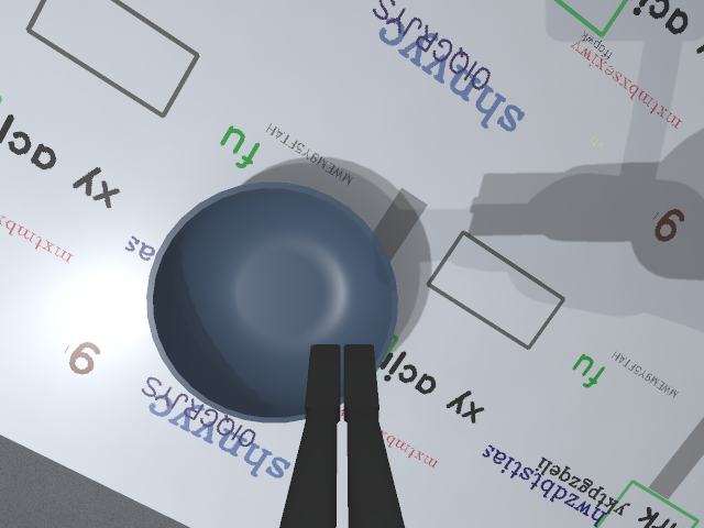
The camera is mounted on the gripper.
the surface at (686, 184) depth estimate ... 263 millimeters
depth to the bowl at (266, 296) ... 253 millimeters
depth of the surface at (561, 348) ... 275 millimeters
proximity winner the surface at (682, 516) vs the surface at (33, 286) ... the surface at (33, 286)
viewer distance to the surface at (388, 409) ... 275 millimeters
